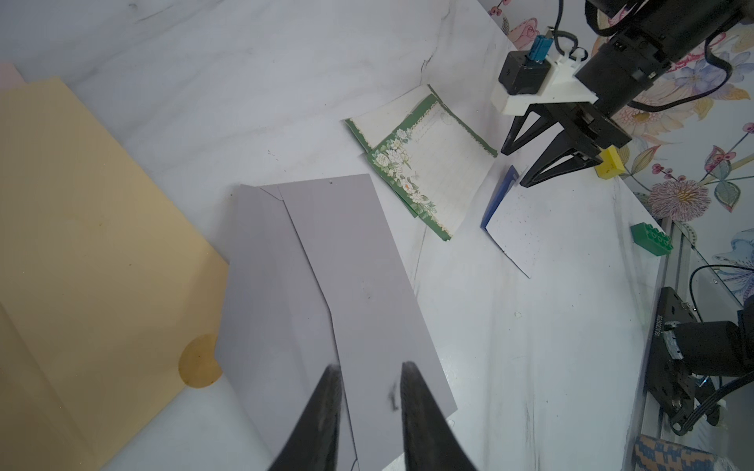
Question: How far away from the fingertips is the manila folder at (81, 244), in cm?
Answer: About 20.0 cm.

